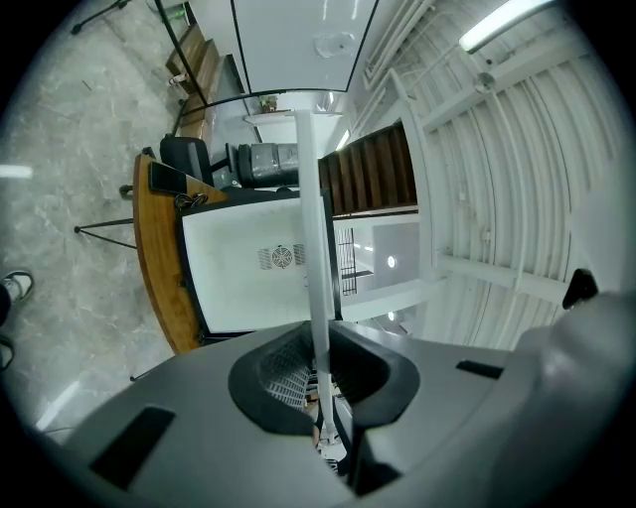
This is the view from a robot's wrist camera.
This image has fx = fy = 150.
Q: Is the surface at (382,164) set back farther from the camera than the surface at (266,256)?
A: yep
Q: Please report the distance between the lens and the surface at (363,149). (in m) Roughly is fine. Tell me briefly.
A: Roughly 2.2m.
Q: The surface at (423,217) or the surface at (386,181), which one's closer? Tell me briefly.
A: The closer one is the surface at (423,217).
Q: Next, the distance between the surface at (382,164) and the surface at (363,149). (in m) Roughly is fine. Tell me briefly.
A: My estimate is 0.4m.
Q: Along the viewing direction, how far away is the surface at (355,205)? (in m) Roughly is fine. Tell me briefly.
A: 2.7m, roughly.
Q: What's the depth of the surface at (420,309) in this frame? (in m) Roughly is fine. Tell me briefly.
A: Depth: 1.7m.
